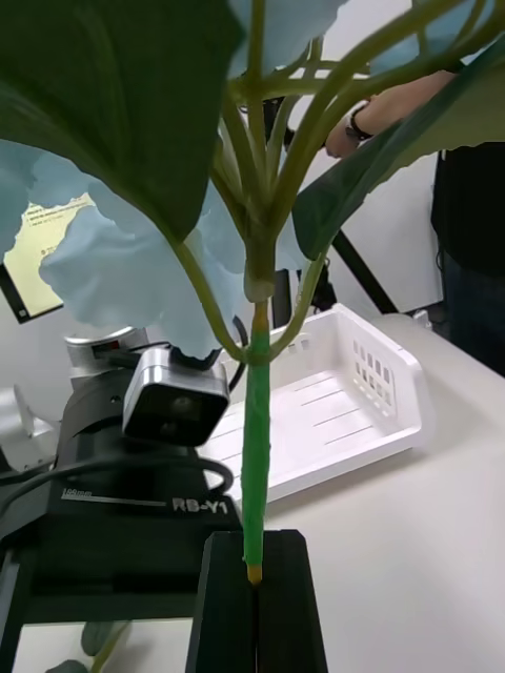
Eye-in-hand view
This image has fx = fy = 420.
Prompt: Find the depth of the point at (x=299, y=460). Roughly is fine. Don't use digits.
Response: Fifty-seven centimetres.

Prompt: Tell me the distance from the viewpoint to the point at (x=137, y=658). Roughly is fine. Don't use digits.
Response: Forty centimetres.

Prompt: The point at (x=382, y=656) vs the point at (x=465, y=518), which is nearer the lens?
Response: The point at (x=382, y=656).

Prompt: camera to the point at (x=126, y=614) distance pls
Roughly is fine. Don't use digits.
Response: Eighteen centimetres.

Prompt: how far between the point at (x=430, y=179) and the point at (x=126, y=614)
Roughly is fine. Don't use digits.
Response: Two hundred thirty-seven centimetres.

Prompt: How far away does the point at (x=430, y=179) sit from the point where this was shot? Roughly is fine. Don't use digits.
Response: Two hundred twelve centimetres.

